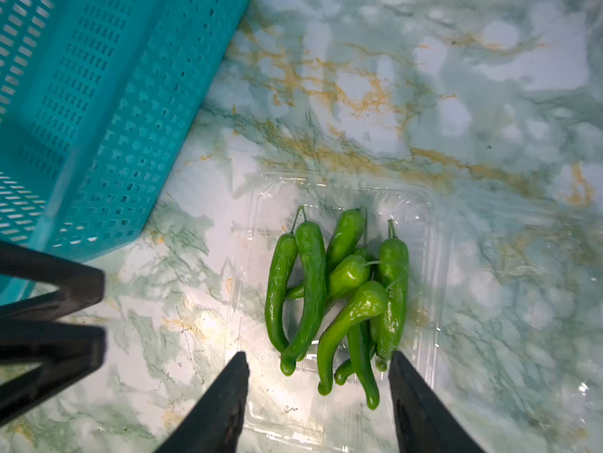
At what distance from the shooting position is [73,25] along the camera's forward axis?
297mm

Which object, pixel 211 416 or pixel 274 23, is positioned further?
pixel 274 23

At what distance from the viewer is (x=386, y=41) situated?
236 mm

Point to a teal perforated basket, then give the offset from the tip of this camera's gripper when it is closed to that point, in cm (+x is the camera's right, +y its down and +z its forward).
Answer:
[52, 117], offset (-28.7, -16.5, 19.9)

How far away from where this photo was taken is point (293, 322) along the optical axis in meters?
0.234

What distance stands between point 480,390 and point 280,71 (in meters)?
0.322

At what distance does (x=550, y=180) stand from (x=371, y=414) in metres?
0.239

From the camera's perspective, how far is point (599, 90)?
203 millimetres

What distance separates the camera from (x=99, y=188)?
191 mm

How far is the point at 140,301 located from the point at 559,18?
461 millimetres

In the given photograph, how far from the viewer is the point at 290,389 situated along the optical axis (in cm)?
22.8

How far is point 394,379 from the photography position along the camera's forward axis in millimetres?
88

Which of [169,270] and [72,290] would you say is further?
[169,270]

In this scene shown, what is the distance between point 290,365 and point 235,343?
0.219 ft

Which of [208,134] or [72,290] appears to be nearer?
[72,290]

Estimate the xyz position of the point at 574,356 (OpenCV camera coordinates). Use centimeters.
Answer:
(21.7, 9.7, 19.5)

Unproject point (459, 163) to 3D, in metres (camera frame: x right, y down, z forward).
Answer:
(0.140, -0.052, 0.218)

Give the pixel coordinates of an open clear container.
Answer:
(435,242)

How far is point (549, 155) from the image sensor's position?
0.206 metres
